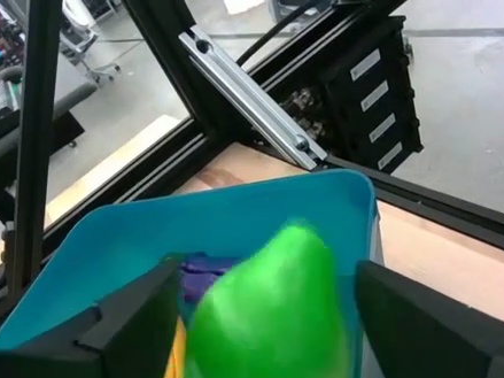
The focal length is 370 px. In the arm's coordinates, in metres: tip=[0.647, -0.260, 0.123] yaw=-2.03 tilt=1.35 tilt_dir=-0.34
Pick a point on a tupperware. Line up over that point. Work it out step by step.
Tupperware: pixel (210, 224)
Going straight down, the gripper lands at: (282, 294)
Offset right in the image ≈ -0.051 m
Offset up in the image ≈ 0.106 m
Image right, in the arm's axes = (cos(yaw), sin(yaw)) = (cos(-2.03), sin(-2.03)) = (-0.443, -0.896)
Image up, in the arm's axes = (-sin(yaw), cos(yaw)) = (0.896, -0.443)
Move = offset right × image right + offset up × image up = -0.051 × (-0.443, -0.896) + 0.106 × (0.896, -0.443) = (0.118, -0.001) m
New position = tip + move = (0.647, -0.260) + (0.118, -0.001) = (0.765, -0.261) m
Length of the move = √(0.118² + (-0.001)²) = 0.118 m
Lined up before moving (within 0.02 m)? 0.118 ≥ 0.02, so no
